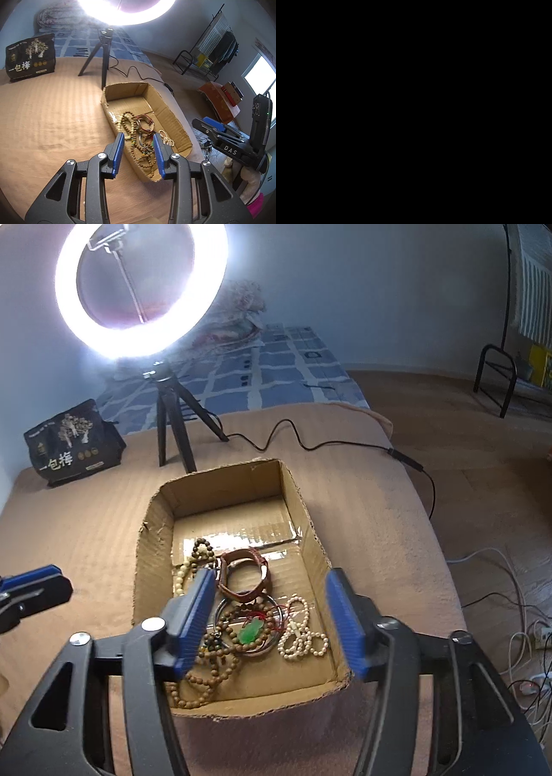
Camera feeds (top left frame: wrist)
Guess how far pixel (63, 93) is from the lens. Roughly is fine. Roughly 27 centimetres.
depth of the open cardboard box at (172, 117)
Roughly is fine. Roughly 31 centimetres.
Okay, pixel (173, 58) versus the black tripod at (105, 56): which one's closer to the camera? The black tripod at (105, 56).
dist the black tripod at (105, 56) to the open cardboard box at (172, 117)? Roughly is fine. Roughly 28 centimetres.
